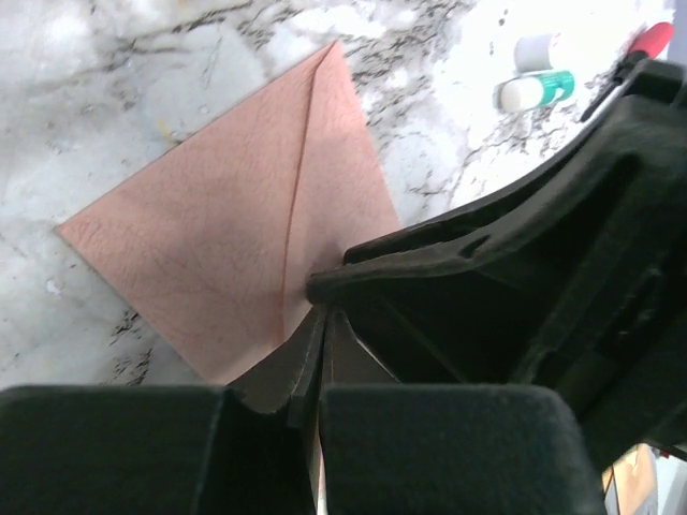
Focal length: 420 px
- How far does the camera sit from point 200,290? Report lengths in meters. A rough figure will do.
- It's roughly 0.14 m from the lens.
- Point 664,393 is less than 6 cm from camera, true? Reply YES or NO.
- NO.
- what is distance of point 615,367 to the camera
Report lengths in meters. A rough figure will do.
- Approximately 0.09 m.
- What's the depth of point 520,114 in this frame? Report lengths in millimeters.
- It's roughly 264 mm from the lens.
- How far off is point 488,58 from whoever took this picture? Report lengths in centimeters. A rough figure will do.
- 23 cm, roughly.
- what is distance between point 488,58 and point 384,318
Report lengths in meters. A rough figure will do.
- Roughly 0.17 m.
